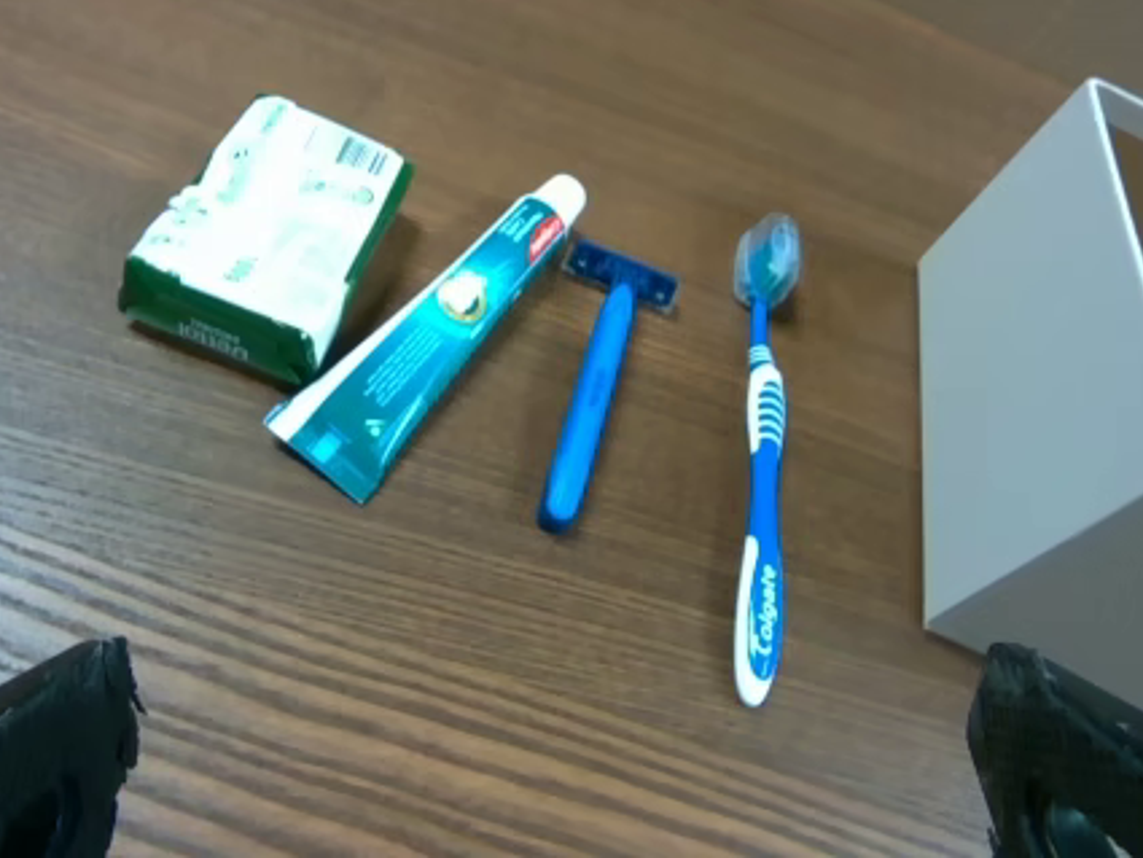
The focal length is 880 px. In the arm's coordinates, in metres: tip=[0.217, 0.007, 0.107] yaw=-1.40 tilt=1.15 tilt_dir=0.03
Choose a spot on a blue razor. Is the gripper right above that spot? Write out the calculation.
Blue razor: at (595, 264)
Going straight down, the gripper lands: below the image
Gap right in the image ≈ 0.050 m
Gap up in the image ≈ 0.192 m
Image right, in the arm's axes = (cos(yaw), sin(yaw)) = (cos(-1.40), sin(-1.40)) = (0.170, -0.985)
Image up, in the arm's axes = (-sin(yaw), cos(yaw)) = (0.985, 0.170)
Move = gap right × image right + gap up × image up = 0.050 × (0.170, -0.985) + 0.192 × (0.985, 0.170) = (0.198, -0.017) m
New position = tip + move = (0.217, 0.007) + (0.198, -0.017) = (0.415, -0.010) m
Distance to move = √(0.198² + (-0.017)²) = 0.199 m
Lined up (within 0.02 m)? 0.199 ≥ 0.02, so no
